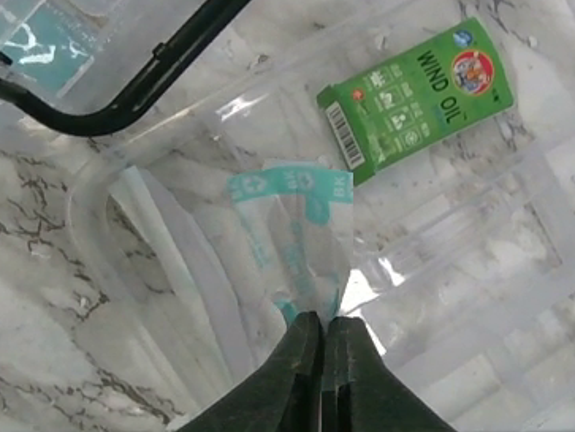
The spot at <3, 184> lies at roughly 22.2 cm from the camera.
The spot at <54, 279> lies at roughly 22.4 cm from the camera.
The spot at <68, 268> lies at roughly 22.4 cm from the camera.
The spot at <518, 246> lies at roughly 23.6 cm from the camera.
The spot at <439, 345> lies at roughly 23.5 cm from the camera.
The spot at <27, 360> lies at roughly 22.4 cm from the camera.
From the viewpoint of this photo, the spot at <495, 337> is 23.7 cm away.
